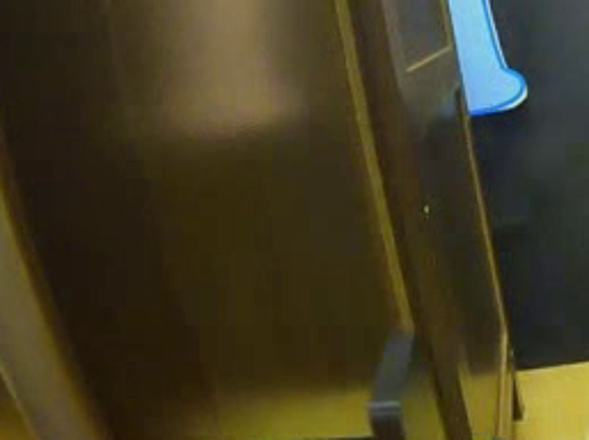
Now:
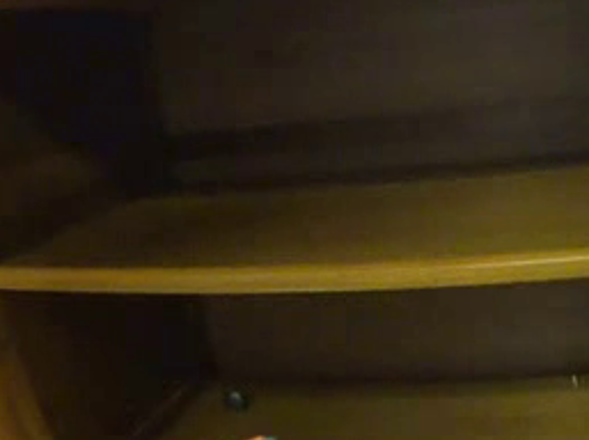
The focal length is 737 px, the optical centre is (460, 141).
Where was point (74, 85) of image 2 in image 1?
out of view
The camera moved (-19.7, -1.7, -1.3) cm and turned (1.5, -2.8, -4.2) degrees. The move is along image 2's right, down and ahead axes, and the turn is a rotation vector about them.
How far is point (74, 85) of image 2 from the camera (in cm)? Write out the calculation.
In image 1: out of view, so can't triangulate
Estimated depth ≈ 70.3 cm
